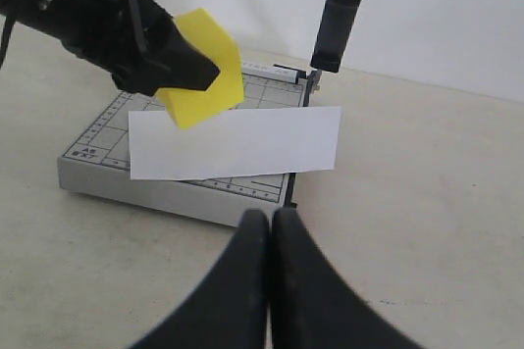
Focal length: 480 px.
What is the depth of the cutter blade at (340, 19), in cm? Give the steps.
Actual size ≈ 1.8 cm
Endpoints: (321, 14), (353, 23)
Size in the image = √((353 − 321)² + (23 − 14)²) = 33 px
Distance from the camera = focal length × actual size ÷ size in the image = 480 × 1.8 ÷ 33 = 26.2 cm
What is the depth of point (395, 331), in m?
0.070
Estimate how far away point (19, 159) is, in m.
0.422
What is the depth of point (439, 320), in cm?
34.0
